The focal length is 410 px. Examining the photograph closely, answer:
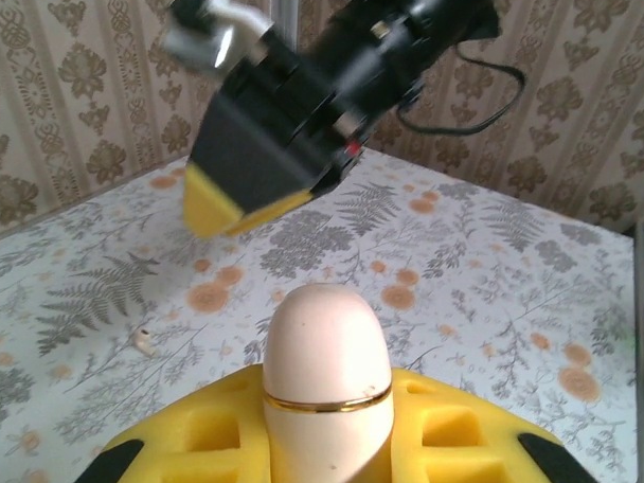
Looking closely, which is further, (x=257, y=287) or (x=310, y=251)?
(x=310, y=251)

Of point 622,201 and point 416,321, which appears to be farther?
point 622,201

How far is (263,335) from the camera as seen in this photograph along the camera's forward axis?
1.414 ft

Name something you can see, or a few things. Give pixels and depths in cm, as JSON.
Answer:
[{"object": "cream capsule", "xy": [326, 355], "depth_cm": 6.2}]

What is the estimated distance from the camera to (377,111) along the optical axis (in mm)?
218

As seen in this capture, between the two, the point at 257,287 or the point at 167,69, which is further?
the point at 167,69

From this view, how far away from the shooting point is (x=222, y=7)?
0.210 meters

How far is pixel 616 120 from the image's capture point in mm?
625

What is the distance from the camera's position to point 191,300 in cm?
46.0

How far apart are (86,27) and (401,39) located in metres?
0.516

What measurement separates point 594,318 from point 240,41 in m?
0.503

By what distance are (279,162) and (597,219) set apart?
726 mm

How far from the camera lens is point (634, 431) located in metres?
0.380

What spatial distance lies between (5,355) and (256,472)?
444 mm

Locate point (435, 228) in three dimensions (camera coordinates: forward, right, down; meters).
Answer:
(0.614, 0.169, -0.020)

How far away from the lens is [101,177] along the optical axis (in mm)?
640

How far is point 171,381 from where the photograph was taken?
0.378 metres

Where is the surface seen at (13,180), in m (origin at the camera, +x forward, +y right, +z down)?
(0.533, -0.403, -0.080)
